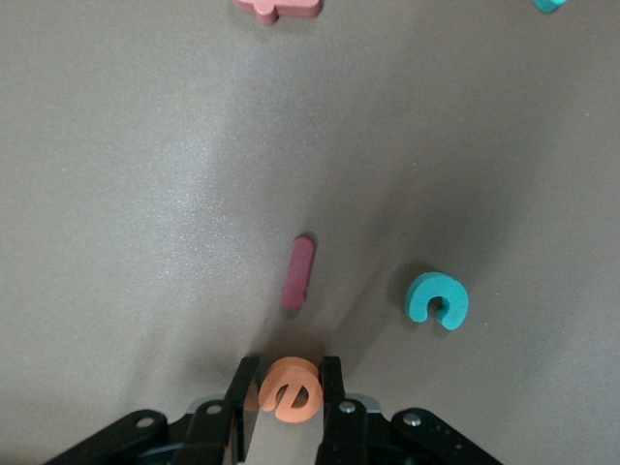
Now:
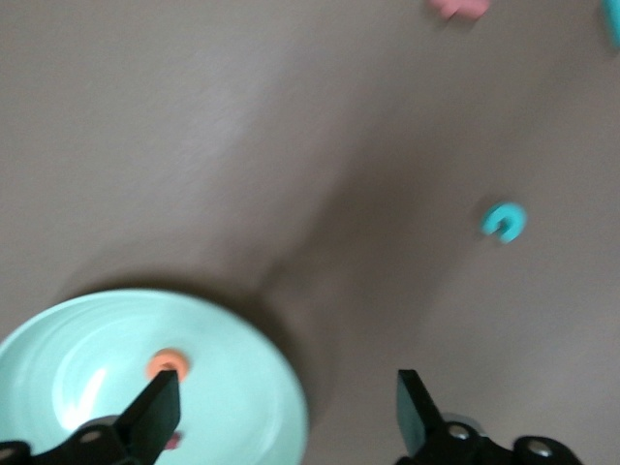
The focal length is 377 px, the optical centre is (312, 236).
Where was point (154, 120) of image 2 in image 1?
out of view
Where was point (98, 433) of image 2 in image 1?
on the gripper
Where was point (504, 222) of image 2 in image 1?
[439, 302]
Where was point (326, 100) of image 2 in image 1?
[119, 173]
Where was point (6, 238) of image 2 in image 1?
out of view
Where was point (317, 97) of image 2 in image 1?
[104, 171]
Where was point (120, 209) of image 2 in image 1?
out of view
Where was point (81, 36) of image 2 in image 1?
out of view
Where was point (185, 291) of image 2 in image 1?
out of view
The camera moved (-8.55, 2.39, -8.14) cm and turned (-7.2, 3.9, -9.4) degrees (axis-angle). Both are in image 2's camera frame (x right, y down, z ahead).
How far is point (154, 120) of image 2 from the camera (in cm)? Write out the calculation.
In image 1: out of view, so can't triangulate
Depth by eye ≈ 21.1 cm
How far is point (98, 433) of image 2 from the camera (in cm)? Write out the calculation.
In image 1: it moves with the camera, so can't triangulate
Depth by eye ≈ 10.4 cm
